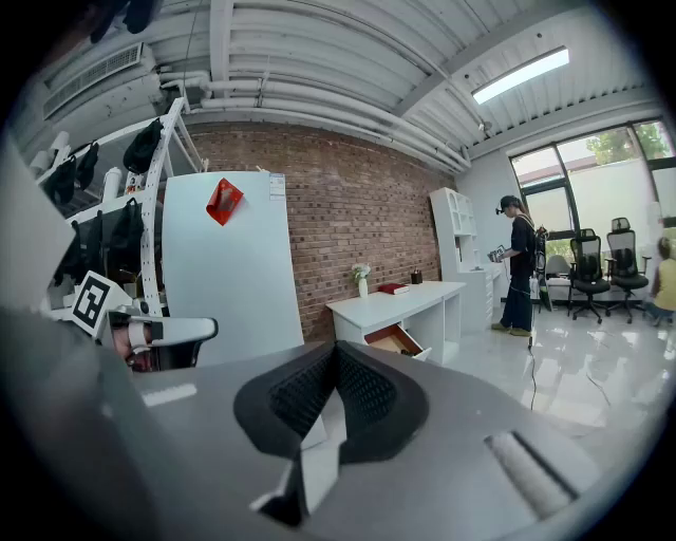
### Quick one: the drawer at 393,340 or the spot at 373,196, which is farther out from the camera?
spot at 373,196

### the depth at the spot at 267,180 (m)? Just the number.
0.62

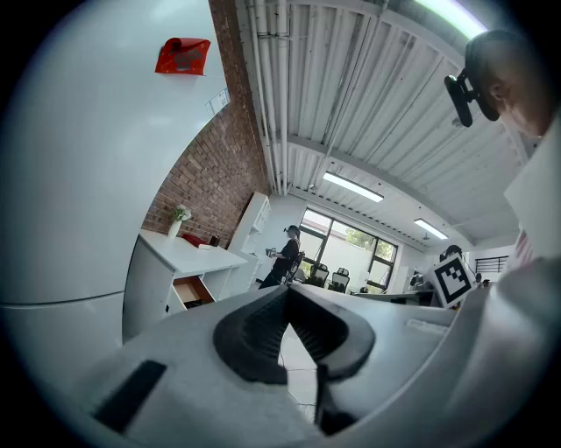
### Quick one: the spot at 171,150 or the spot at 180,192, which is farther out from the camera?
spot at 180,192

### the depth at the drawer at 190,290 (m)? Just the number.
0.78

